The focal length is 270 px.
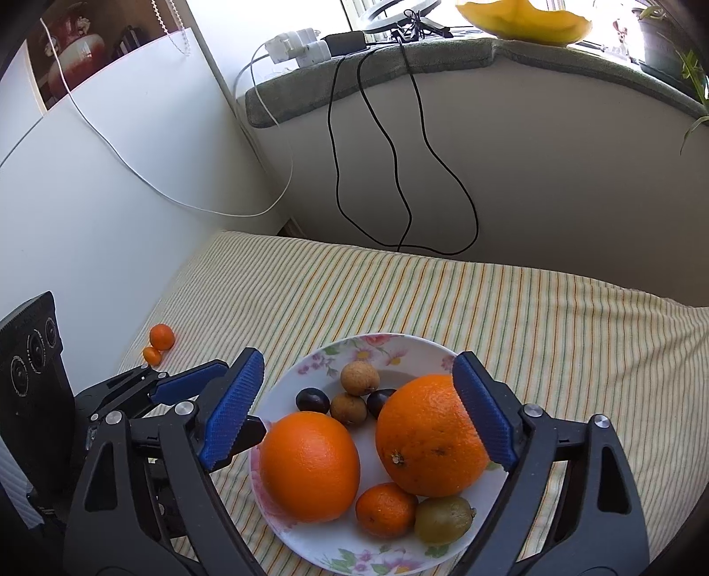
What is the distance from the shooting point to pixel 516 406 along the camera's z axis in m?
0.070

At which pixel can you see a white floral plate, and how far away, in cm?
(399,349), 18.8 cm

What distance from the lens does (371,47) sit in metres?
0.295

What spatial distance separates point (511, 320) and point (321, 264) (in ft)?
0.666

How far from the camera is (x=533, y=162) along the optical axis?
266 mm

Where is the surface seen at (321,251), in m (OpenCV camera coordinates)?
(-0.040, -0.034, 0.316)

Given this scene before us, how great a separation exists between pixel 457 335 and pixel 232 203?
1.524 ft

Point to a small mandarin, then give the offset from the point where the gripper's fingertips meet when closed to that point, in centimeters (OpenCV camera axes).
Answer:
(384, 509), offset (1.5, 9.0, -1.8)

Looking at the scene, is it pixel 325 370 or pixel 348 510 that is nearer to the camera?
pixel 348 510

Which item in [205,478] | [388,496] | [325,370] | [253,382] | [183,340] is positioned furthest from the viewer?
[183,340]

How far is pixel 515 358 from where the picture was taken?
0.180 m

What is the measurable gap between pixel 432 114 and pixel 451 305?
0.232m

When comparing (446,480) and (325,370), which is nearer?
(446,480)

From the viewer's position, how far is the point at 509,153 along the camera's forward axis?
275 millimetres

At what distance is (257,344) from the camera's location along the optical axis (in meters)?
0.261

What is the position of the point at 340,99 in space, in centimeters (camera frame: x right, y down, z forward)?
(-2.2, -24.8, 31.3)

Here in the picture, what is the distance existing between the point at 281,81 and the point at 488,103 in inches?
12.09

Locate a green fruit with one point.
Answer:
(443, 521)

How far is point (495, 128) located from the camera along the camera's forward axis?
0.851 feet

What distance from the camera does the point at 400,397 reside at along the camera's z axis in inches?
5.38
